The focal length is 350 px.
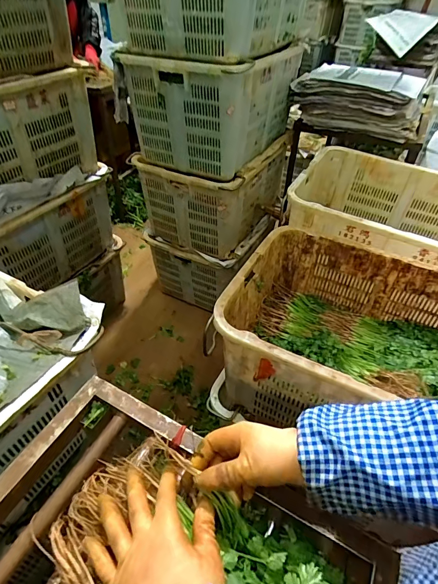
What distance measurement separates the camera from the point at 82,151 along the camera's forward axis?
1.22 meters

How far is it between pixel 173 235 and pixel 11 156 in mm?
669

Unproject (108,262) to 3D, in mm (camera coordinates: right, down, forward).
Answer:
(-485, -132, 1518)

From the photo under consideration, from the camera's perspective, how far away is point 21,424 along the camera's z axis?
670 millimetres

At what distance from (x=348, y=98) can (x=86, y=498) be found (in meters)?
1.50

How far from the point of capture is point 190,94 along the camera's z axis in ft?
3.48

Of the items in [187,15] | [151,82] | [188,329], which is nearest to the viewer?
[187,15]

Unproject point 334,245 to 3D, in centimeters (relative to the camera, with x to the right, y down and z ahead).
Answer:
(32.7, -13.1, 98.2)

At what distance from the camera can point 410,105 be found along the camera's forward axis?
4.308 ft

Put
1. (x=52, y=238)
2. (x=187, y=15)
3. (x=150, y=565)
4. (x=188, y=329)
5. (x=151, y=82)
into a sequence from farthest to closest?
(x=188, y=329), (x=52, y=238), (x=151, y=82), (x=187, y=15), (x=150, y=565)

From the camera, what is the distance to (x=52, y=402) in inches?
28.27

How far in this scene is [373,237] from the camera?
3.233ft

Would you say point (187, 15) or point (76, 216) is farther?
point (76, 216)

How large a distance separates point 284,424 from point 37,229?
1.00 m

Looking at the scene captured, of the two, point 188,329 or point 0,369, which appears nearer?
point 0,369

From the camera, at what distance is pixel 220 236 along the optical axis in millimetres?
1407

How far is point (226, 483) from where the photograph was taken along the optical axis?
360 mm

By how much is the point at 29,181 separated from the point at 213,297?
0.89 meters

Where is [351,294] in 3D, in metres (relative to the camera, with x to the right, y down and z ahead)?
(0.409, 0.007, 1.066)

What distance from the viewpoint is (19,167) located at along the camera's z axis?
102.9 cm

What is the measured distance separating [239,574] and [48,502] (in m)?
0.24

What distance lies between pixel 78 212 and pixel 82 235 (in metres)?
0.10

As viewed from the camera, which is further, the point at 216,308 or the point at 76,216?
the point at 76,216
